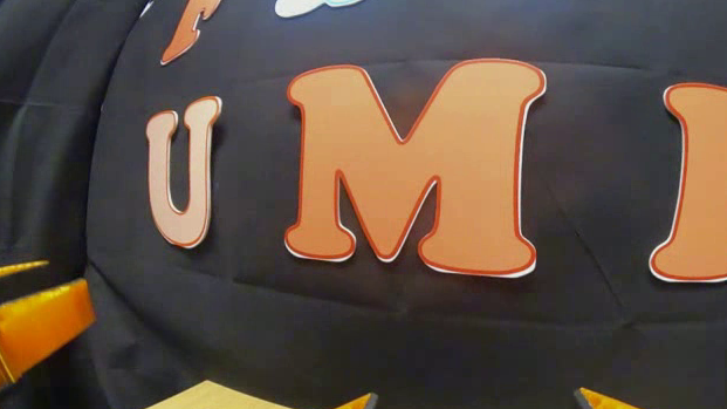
Estimate the camera's range to the spot at pixel (226,148). In centimetres, please. A rough figure will do. Digits only. 60
So how far is the spot at pixel (226,148) from the spot at pixel (482,293) in centimetres? A rough figure will do. Digits only. 47
Need to know if the spot at pixel (643,82) is further from the camera than the spot at pixel (478,24). no
i need the depth for the spot at pixel (482,293)
In centimetres, please. A rough figure will do. Digits only. 45
Is the separation between the spot at pixel (523,297) and the camera under 70 cm? yes
Can you measure the spot at pixel (478,24) to the spot at pixel (643,82) in centimetres? A rough figure will do. Digits only. 23
